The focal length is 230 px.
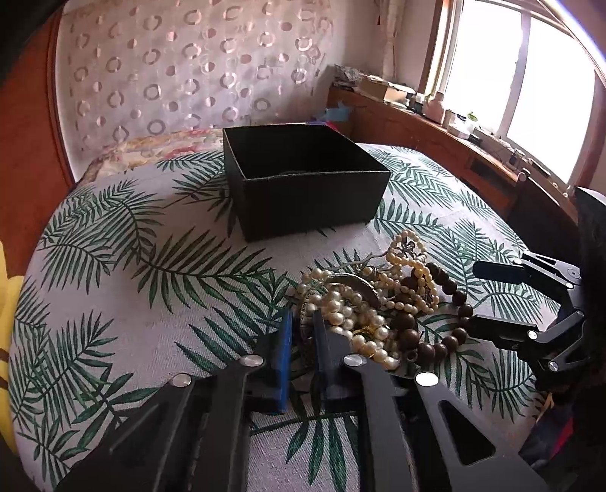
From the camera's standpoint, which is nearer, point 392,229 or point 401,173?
point 392,229

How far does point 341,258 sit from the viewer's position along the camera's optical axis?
0.184 metres

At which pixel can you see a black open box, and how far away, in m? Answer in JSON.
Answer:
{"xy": [303, 181], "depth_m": 0.155}

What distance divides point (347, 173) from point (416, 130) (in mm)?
1469

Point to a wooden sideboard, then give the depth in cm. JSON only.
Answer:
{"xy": [436, 128], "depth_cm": 107.9}

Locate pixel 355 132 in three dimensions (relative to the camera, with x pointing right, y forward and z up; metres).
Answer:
(0.443, 1.709, 1.044)

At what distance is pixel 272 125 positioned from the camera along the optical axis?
0.748ft

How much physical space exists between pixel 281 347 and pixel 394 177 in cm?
30.1

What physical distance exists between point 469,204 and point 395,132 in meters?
1.378

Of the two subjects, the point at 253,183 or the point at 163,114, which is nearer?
the point at 253,183

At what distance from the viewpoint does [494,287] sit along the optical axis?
0.184 metres

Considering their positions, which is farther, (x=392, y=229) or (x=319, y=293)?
(x=392, y=229)

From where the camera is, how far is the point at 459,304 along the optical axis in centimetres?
15.8

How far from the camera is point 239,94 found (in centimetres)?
155.4

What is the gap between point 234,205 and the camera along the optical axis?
8.35 inches

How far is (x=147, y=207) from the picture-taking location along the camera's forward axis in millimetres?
199

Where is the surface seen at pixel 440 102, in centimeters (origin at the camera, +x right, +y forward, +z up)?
(95.3, 113.4, 107.8)

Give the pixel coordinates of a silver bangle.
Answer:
(352,282)

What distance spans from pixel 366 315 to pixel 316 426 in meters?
0.071

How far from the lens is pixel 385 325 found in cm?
13.2
